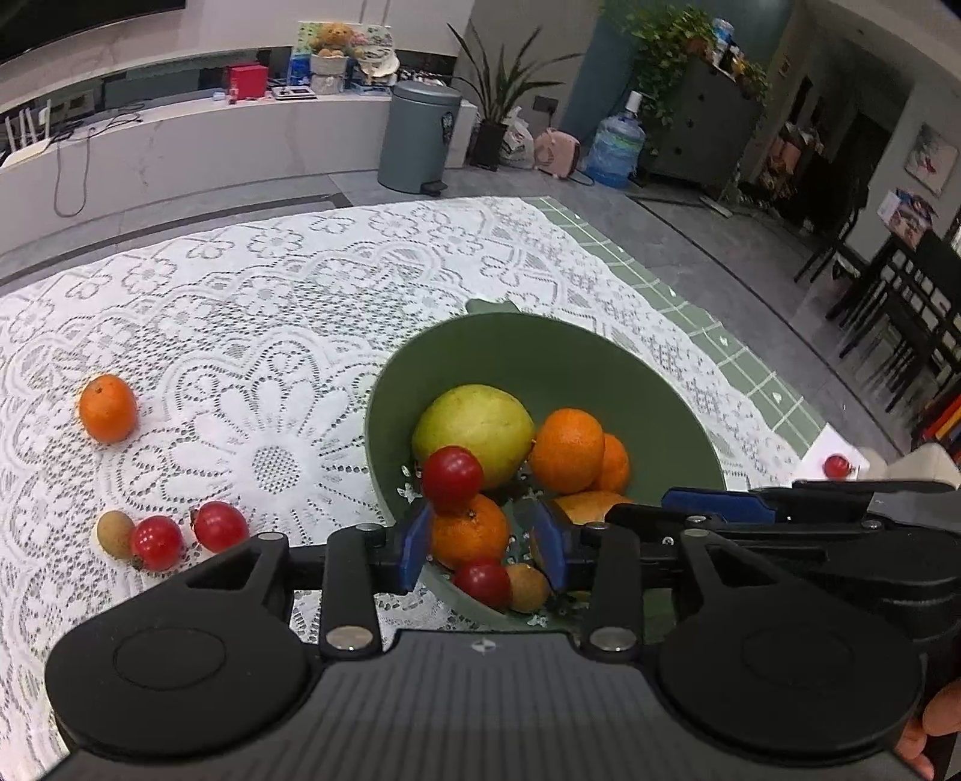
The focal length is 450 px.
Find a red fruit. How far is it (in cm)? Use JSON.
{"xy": [481, 580], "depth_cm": 20.1}
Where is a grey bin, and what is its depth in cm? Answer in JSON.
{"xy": [418, 139], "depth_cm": 135.9}
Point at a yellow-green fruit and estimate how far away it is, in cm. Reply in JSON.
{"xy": [475, 427], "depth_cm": 24.0}
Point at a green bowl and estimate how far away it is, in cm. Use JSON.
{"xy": [541, 337], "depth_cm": 28.3}
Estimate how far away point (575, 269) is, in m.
0.51
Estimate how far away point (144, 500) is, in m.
0.21
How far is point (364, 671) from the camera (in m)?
0.05
